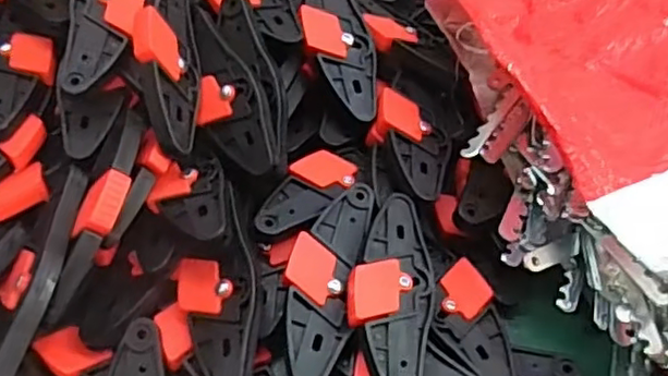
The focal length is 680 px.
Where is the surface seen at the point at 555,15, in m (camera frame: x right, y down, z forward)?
(0.148, -0.115, 0.465)

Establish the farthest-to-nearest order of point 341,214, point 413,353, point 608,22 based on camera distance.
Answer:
point 608,22 > point 341,214 > point 413,353

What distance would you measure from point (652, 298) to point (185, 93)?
11.15 inches

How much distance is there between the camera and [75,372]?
361 millimetres

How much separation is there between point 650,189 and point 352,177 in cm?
16.9

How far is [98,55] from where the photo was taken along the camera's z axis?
15.55 inches

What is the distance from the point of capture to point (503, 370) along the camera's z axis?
1.249 feet

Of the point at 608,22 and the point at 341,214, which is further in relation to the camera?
the point at 608,22

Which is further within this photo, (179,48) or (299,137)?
(299,137)

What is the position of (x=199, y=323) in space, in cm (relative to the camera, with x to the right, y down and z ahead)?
(-7.2, 7.3, 36.5)

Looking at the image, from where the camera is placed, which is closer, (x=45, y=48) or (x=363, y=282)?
(x=363, y=282)

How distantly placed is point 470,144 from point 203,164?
17.1cm

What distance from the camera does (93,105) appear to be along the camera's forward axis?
1.337 ft

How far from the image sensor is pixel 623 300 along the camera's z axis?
388 millimetres

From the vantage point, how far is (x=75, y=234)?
0.35 metres

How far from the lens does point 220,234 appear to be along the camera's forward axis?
357mm

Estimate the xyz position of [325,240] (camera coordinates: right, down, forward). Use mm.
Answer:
(-5, 30, 391)

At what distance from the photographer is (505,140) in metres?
0.42

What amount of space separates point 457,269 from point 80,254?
0.22 metres

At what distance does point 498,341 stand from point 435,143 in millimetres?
127

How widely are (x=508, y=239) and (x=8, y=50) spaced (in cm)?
32.8

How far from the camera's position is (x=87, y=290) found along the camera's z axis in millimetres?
382

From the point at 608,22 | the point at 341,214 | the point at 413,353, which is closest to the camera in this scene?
the point at 413,353
